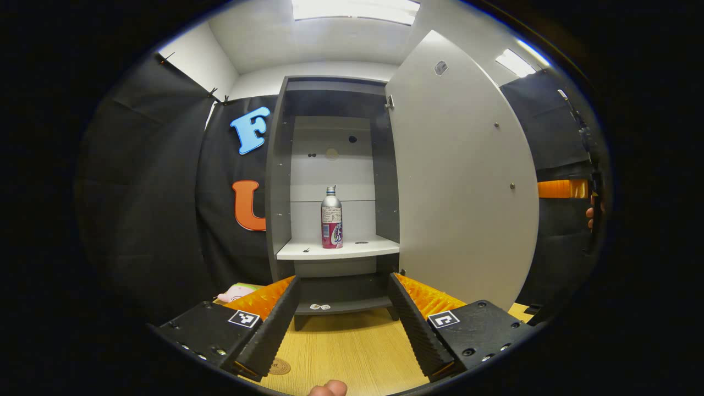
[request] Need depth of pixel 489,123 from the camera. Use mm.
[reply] It's roughly 166 mm from the lens.
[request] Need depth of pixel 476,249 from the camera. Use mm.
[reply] It's roughly 205 mm from the lens.
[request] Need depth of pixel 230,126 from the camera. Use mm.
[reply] It's roughly 813 mm from the lens.
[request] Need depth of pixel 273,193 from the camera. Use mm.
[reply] It's roughly 401 mm from the lens.
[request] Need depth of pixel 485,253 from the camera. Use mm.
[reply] It's roughly 186 mm from the lens.
